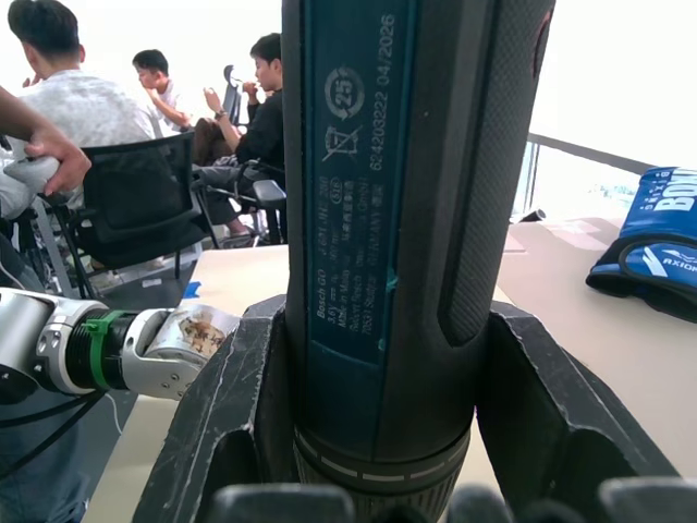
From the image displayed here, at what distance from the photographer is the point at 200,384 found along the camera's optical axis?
63 mm

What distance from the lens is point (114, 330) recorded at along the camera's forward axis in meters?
0.30

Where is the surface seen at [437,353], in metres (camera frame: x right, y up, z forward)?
(0.013, -0.015, 0.066)

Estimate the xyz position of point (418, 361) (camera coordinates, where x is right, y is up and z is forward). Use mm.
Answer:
(10, -16, 65)

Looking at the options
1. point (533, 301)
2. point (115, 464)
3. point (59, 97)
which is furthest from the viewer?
point (59, 97)

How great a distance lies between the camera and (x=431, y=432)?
73 mm

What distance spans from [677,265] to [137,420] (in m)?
0.55

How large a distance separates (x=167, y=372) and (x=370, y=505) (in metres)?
0.24

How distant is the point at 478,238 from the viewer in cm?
6.0

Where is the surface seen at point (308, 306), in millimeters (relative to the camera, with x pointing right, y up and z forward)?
(-7, -8, 68)

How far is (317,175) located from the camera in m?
0.06

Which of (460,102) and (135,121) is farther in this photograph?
(135,121)

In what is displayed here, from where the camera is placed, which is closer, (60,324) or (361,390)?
(361,390)

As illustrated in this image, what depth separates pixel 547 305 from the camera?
0.48 metres

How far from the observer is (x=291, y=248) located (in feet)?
0.22

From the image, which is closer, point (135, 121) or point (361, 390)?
point (361, 390)

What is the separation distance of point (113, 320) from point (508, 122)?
0.32 metres

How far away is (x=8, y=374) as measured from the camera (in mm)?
287

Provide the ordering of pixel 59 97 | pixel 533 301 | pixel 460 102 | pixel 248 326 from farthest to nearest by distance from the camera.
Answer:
pixel 59 97
pixel 533 301
pixel 248 326
pixel 460 102

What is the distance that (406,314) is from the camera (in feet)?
0.20

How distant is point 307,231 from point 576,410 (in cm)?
4.5
